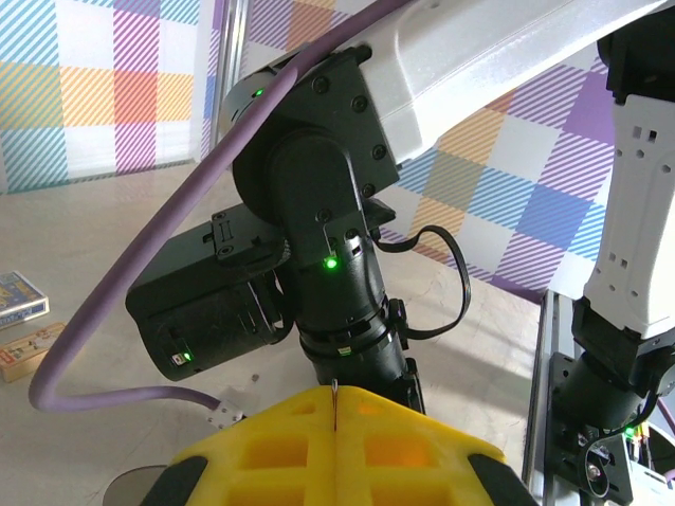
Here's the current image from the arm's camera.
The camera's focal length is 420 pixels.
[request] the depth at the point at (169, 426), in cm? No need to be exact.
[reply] 32 centimeters
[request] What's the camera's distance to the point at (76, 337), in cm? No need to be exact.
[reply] 13 centimeters
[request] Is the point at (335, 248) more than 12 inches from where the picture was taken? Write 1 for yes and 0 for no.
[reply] 0
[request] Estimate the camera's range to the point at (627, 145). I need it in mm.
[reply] 292 millimeters
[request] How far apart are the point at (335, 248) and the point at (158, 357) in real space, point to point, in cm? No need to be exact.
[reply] 10 centimeters
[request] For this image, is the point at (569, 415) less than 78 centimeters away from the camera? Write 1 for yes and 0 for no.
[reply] 1
